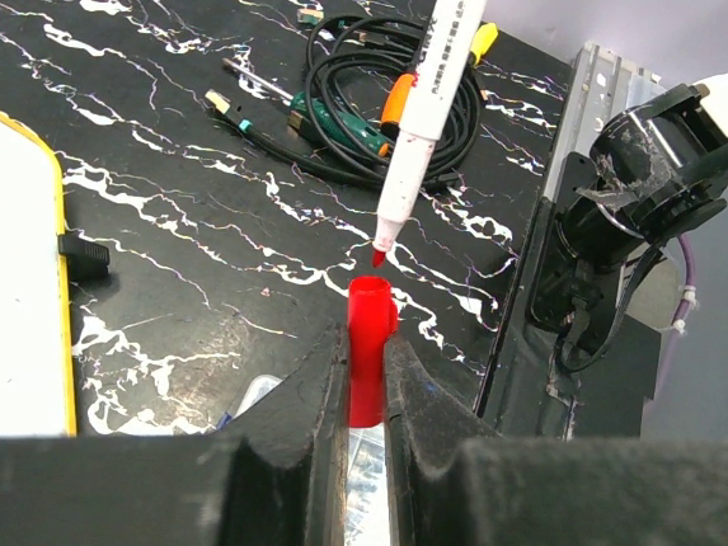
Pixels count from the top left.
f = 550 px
the spot at pixel 384,304 depth:
13.8 centimetres
nearest to cam (the spot at pixel 112,445|the spot at pixel 36,140):
the spot at pixel 112,445
the spot at pixel 278,95 depth from viewpoint:
46.5 centimetres
lens-to-spot at pixel 281,268 distance:
38.7 centimetres
the spot at pixel 583,403 camera range:
39.2 centimetres
the spot at pixel 289,169 distance from lens:
43.1 centimetres
